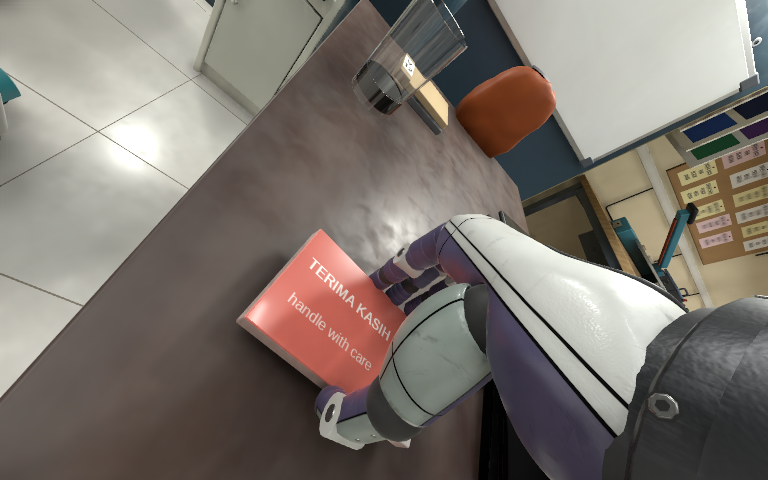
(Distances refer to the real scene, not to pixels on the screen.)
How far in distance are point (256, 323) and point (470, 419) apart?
21.1cm

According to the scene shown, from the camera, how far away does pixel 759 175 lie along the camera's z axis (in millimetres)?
1328

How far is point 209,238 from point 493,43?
0.77 metres

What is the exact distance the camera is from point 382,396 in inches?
3.63

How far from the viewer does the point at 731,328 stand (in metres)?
0.04

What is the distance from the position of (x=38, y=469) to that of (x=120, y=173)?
945mm

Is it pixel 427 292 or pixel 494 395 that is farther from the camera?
pixel 494 395

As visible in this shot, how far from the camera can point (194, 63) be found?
103.0 centimetres

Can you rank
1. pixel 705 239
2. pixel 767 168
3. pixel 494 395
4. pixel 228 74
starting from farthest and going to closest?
pixel 705 239 > pixel 767 168 > pixel 228 74 > pixel 494 395

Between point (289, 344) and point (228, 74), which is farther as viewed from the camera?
point (228, 74)

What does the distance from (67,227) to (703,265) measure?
3045mm

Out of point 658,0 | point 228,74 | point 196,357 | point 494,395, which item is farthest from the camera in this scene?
point 228,74

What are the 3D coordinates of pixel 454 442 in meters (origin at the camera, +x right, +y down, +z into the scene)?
(0.055, 0.158, 0.217)

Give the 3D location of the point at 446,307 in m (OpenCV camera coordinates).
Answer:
(0.018, 0.020, 0.081)

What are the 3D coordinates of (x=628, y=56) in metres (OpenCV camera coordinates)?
(0.541, -0.406, 0.615)

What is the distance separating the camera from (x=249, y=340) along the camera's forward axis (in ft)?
0.47

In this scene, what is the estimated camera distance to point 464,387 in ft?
0.26

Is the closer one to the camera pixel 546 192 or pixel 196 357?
pixel 196 357

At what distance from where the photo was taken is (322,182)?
0.745 feet

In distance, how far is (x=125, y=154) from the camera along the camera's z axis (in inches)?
30.99

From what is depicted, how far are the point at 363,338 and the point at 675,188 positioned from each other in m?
2.02

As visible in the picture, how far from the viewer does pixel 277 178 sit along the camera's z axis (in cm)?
19.7

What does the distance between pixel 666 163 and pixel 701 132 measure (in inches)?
17.54
